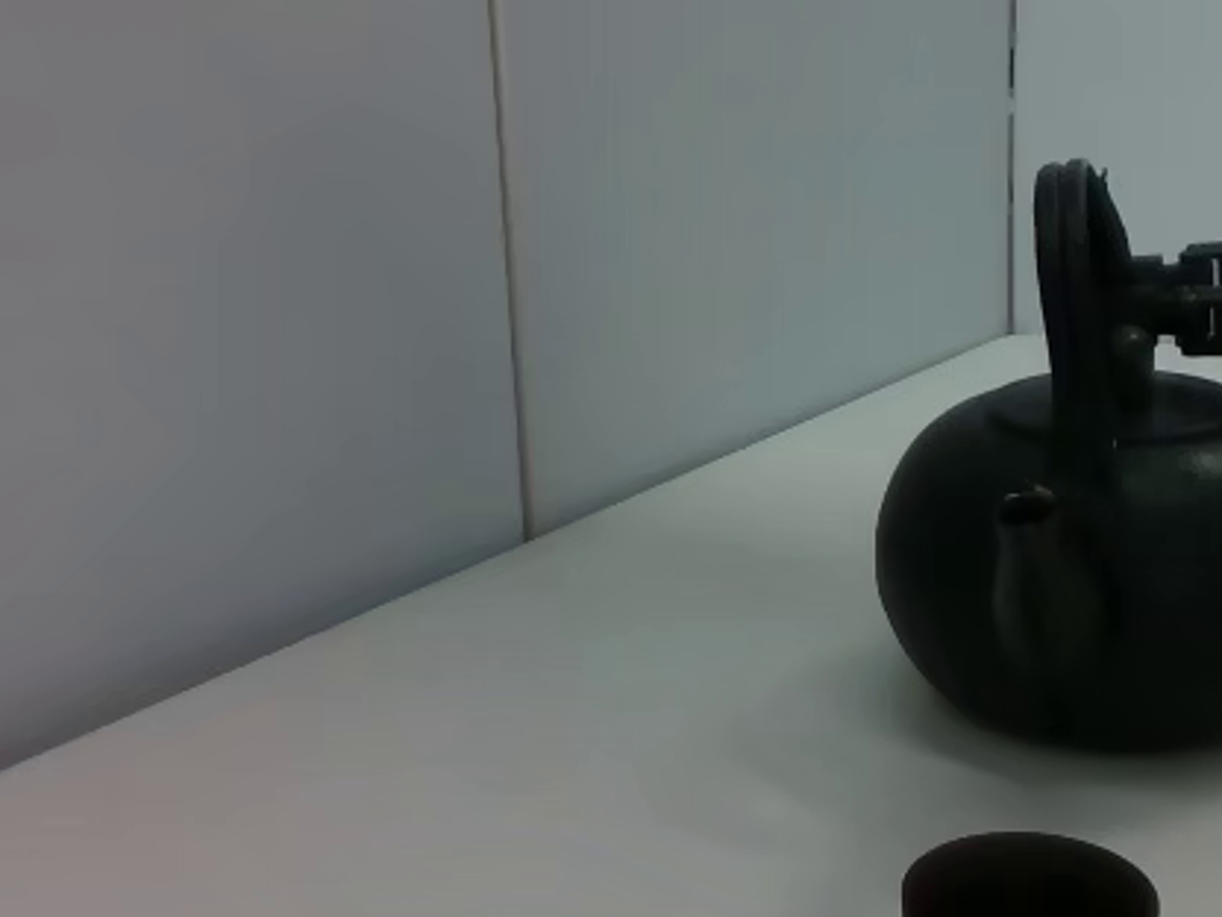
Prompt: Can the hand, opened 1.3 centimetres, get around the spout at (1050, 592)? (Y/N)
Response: N

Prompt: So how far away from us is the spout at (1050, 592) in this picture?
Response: 42.7 centimetres

